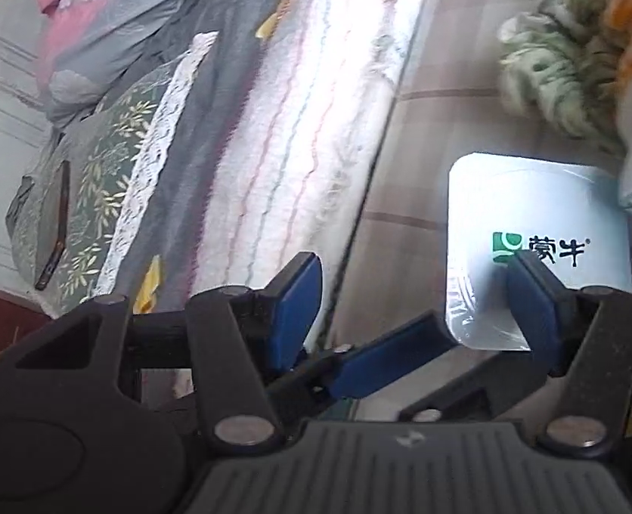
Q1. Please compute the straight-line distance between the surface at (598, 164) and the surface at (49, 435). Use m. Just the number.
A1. 0.221

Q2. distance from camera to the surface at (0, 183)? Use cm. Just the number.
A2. 228.3

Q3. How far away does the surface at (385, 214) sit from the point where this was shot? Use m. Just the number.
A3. 0.307

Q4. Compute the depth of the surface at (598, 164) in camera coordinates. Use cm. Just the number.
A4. 21.3

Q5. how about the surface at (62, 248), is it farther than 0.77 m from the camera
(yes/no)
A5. no

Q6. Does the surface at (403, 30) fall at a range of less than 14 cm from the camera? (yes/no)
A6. no

